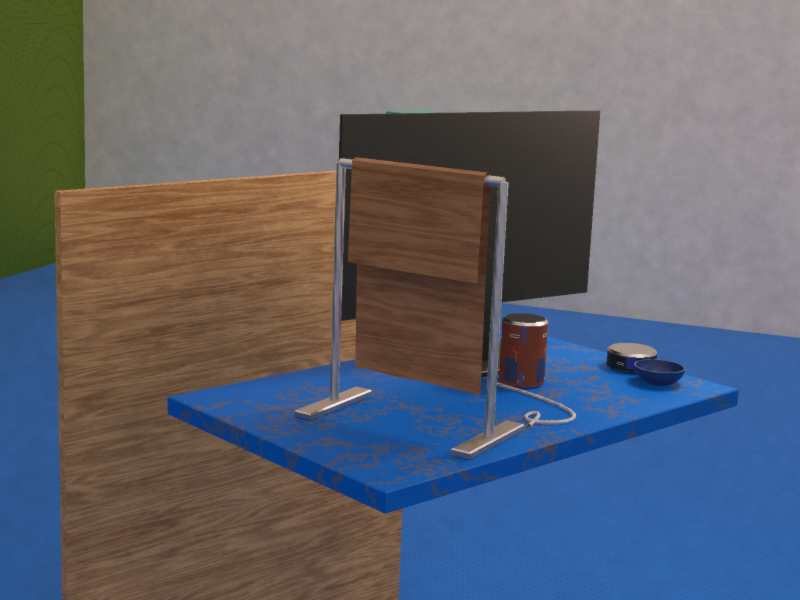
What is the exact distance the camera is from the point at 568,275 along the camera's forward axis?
235.6cm

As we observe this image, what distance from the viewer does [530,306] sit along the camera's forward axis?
5835 mm

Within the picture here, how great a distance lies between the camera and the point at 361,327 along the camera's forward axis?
1.963 m

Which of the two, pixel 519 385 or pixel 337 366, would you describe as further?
pixel 519 385

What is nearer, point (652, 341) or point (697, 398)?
point (697, 398)

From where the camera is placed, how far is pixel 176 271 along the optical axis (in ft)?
7.715

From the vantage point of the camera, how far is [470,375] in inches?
73.72

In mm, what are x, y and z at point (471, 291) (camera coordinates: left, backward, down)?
(-100, -1846, -12)

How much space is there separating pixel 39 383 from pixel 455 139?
2656 millimetres

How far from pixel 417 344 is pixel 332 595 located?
40.78 inches

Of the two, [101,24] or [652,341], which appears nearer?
[652,341]

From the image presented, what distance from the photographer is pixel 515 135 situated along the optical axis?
2.224 metres

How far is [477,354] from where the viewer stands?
1860 millimetres

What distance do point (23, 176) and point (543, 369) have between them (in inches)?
173.25

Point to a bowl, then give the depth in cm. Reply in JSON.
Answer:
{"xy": [659, 371], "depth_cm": 222.7}

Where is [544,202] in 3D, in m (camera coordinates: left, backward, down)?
(-0.251, -2.290, -0.169)

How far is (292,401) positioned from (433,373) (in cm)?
24.4

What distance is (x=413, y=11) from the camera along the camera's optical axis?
18.899 feet
